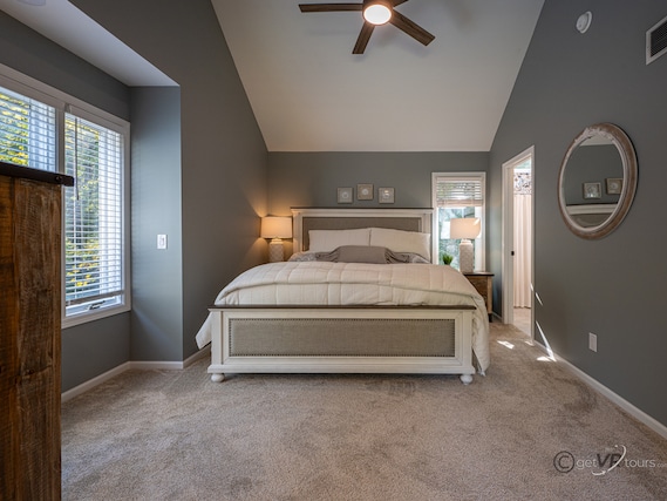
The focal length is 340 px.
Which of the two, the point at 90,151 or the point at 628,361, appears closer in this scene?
the point at 628,361

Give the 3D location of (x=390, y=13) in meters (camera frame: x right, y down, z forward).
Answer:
(0.44, -1.79, 2.52)

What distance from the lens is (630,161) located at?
6.65ft

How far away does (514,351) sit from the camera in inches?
125

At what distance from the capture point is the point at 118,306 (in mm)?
2839

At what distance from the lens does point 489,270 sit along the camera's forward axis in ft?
15.4

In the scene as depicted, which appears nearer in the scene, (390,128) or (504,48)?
(504,48)

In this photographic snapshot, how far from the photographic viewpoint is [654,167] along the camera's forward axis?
1.87m

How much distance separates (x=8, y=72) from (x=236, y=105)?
7.09 ft

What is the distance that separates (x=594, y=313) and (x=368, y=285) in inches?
66.1

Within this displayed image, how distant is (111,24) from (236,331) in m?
2.18

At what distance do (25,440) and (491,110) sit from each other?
487 cm

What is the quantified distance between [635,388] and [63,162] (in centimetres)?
400

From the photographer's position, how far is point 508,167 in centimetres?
411

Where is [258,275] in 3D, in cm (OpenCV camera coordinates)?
(-59, 19, 268)

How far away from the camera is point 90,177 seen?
2611mm

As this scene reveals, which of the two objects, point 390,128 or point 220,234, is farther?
point 390,128

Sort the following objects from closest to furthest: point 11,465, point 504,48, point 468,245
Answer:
point 11,465
point 504,48
point 468,245

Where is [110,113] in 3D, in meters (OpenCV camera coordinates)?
(-1.76, -1.09, 2.73)

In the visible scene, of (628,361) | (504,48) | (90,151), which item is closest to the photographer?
(628,361)

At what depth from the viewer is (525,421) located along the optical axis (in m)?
1.96

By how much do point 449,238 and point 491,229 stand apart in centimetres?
58

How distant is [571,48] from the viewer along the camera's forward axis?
2.69 metres
